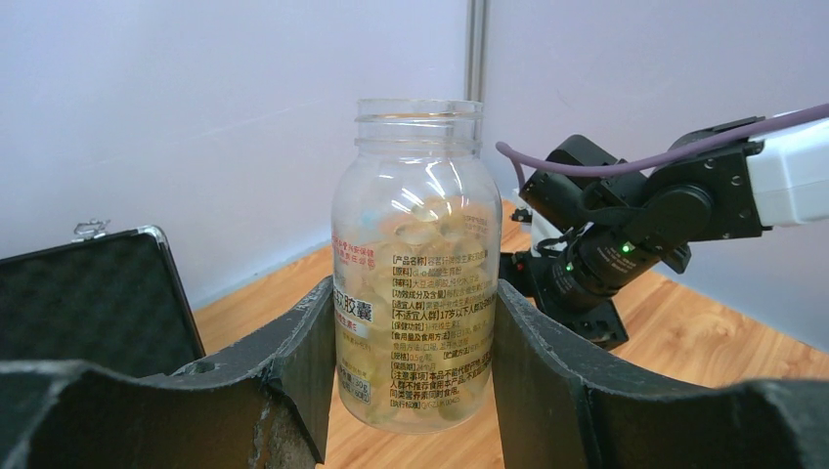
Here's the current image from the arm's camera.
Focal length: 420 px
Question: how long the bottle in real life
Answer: About 88mm.

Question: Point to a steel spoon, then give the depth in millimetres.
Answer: This photo doesn't show any steel spoon.

